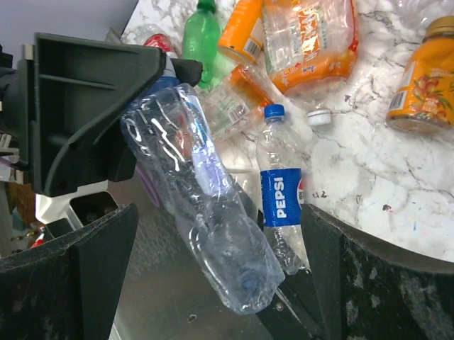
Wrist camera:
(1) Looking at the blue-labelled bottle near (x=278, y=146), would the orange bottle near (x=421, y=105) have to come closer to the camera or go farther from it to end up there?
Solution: Farther
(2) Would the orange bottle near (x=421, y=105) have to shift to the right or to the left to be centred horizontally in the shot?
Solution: Left
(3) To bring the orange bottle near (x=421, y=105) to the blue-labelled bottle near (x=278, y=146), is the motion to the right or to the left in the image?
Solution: Left
